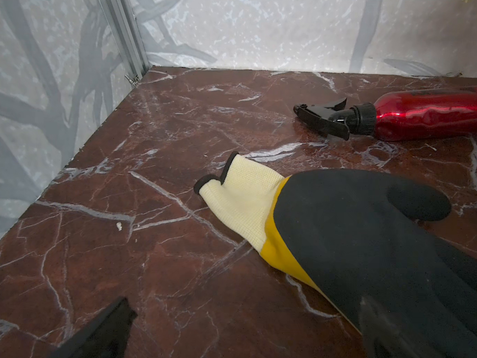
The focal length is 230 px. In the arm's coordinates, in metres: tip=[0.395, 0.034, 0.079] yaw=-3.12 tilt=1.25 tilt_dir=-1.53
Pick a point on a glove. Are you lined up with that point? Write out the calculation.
Glove: pixel (448, 312)
Spot straight below the gripper: (249, 347)
Gap right in the image ≈ 0.112 m
Gap up in the image ≈ 0.009 m
Image right, in the arm's axes = (cos(yaw), sin(yaw)) = (cos(-3.12), sin(-3.12)) = (-1.000, -0.022)
Image up, in the arm's axes = (-sin(yaw), cos(yaw)) = (0.022, -1.000)
Move = gap right × image right + gap up × image up = 0.112 × (-1.000, -0.022) + 0.009 × (0.022, -1.000) = (-0.112, -0.011) m
Goal = tip + move = (0.395, 0.034) + (-0.112, -0.011) = (0.283, 0.023) m
Length of the move = √((-0.112)² + (-0.011)²) = 0.113 m
Lined up (within 0.02 m)? 0.113 ≥ 0.02, so no
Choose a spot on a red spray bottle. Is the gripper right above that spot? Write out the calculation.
Red spray bottle: pixel (448, 111)
Spot straight below the gripper: (249, 347)
Gap right in the image ≈ 0.203 m
Gap up in the image ≈ 0.175 m
Image right, in the arm's axes = (cos(yaw), sin(yaw)) = (cos(-3.12), sin(-3.12)) = (-1.000, -0.022)
Image up, in the arm's axes = (-sin(yaw), cos(yaw)) = (0.022, -1.000)
Move = gap right × image right + gap up × image up = 0.203 × (-1.000, -0.022) + 0.175 × (0.022, -1.000) = (-0.199, -0.179) m
Goal = tip + move = (0.395, 0.034) + (-0.199, -0.179) = (0.196, -0.145) m
Length of the move = √((-0.199)² + (-0.179)²) = 0.268 m
Lined up (within 0.02 m)? 0.268 ≥ 0.02, so no
